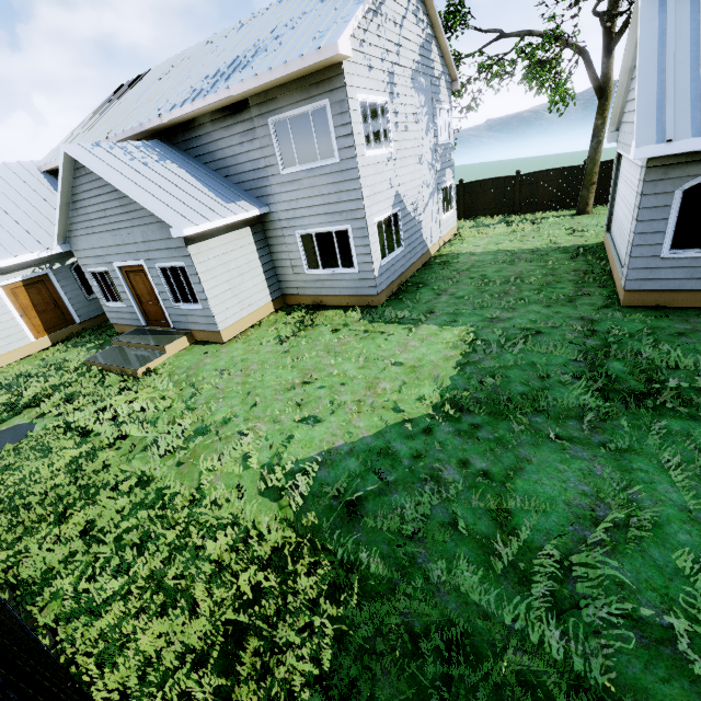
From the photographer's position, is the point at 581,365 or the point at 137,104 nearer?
the point at 581,365

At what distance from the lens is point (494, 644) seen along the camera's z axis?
3.36m

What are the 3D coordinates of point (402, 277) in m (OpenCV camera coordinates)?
(1.84, -2.57, 12.38)

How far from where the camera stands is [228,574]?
4301mm

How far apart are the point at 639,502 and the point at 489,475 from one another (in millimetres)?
1625

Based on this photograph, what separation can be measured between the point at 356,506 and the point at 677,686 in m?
3.32

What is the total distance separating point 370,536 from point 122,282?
37.5ft

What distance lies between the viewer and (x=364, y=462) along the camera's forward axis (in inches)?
211

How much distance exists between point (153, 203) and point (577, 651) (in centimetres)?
1115

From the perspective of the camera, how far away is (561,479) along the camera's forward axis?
450 centimetres

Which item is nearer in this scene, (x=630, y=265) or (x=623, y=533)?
(x=623, y=533)

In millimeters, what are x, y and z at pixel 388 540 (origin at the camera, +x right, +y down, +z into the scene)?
(475, 2387, 4402)

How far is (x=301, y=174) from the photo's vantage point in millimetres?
9961

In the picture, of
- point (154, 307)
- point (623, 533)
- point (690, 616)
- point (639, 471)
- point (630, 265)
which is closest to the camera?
point (690, 616)

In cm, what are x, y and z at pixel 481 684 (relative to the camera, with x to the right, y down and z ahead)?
(114, 289, 304)

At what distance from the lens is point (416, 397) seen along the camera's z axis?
6578mm

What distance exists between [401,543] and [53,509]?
5.81m

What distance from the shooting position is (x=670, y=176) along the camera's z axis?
670cm

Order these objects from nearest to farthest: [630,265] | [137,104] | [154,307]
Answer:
[630,265] → [154,307] → [137,104]

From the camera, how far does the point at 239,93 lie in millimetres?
9078

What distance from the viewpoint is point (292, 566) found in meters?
4.24

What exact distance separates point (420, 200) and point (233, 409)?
10409mm

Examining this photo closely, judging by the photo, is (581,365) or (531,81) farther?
(531,81)
